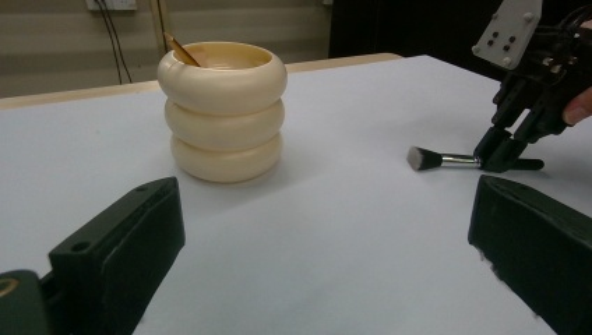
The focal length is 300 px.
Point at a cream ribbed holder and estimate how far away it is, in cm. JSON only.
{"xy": [222, 106], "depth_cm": 21.9}
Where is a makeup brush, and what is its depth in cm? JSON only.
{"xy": [187, 59], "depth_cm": 21.5}
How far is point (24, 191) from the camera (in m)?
0.239
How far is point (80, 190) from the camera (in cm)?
24.6
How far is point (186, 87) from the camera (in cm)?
21.4
